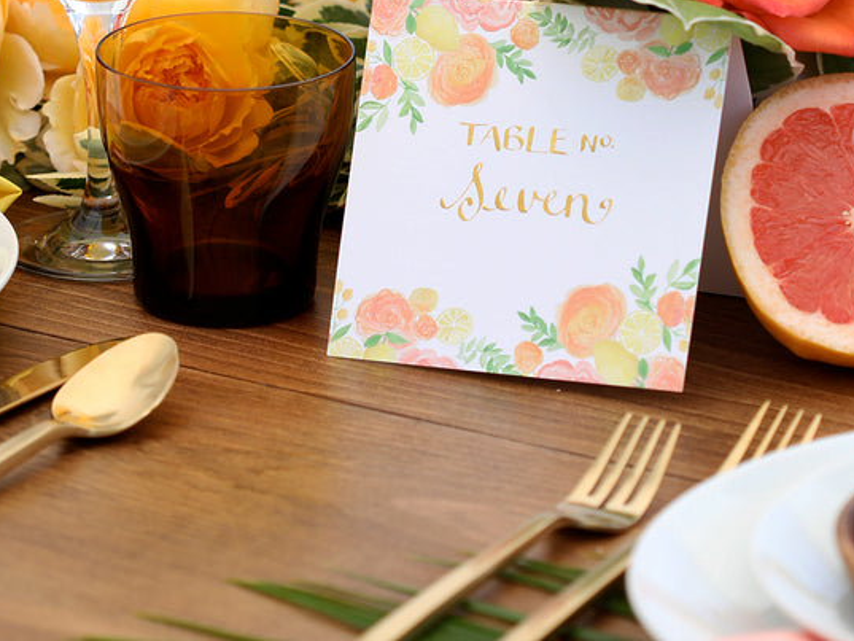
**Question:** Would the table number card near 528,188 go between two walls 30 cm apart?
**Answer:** yes

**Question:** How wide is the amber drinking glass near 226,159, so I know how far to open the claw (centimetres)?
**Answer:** 8.3 cm

